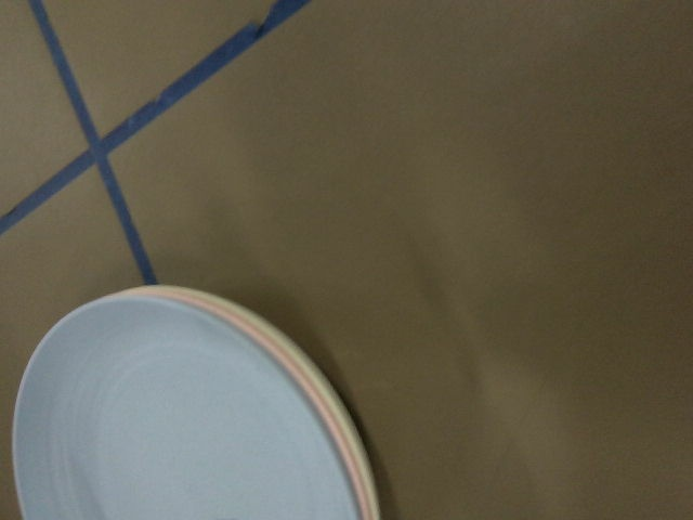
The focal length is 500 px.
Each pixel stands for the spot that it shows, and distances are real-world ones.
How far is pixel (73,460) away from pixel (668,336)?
That's roughly 32.9 centimetres.
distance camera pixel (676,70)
It's 18.0 centimetres away.
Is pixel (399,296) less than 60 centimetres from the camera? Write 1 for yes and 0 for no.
1
